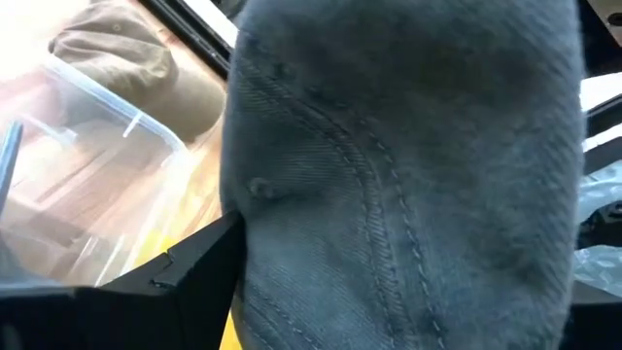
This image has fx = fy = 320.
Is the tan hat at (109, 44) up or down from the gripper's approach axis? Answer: up
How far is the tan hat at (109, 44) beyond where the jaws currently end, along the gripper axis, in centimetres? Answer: 30.8 centimetres
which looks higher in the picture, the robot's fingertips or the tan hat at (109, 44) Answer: the tan hat at (109, 44)
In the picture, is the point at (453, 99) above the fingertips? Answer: yes
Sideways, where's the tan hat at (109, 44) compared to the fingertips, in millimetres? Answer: left 256 millimetres
